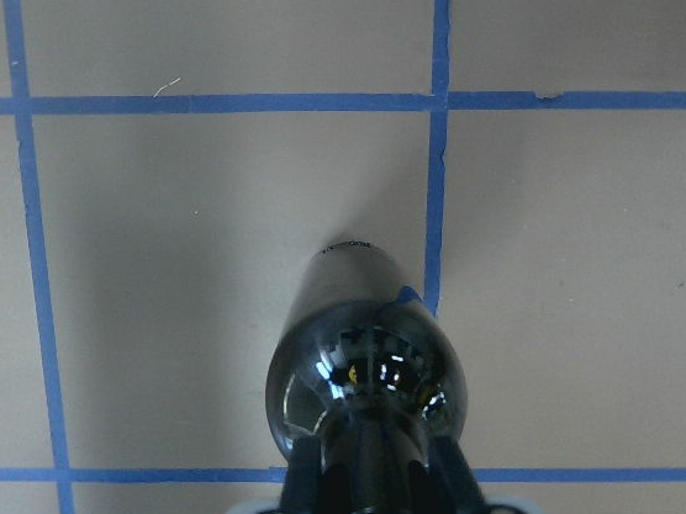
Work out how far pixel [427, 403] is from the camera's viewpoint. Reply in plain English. Relative to the camera, pixel [427, 403] sits at a depth of 18.2 cm.
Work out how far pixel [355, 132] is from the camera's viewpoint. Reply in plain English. Relative to the camera, pixel [355, 132] sits at a depth of 33.1 cm.
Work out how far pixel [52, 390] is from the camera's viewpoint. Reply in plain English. Relative to the camera, pixel [52, 390] sits at a depth of 36.5 cm.
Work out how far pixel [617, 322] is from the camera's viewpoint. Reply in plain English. Relative to the camera, pixel [617, 322] sits at a depth of 35.6 cm.
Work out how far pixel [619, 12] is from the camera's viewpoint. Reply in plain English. Relative to the camera, pixel [619, 12] sits at a depth of 31.8 cm.
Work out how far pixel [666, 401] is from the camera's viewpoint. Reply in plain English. Relative to the camera, pixel [666, 401] sits at a depth of 36.8 cm.
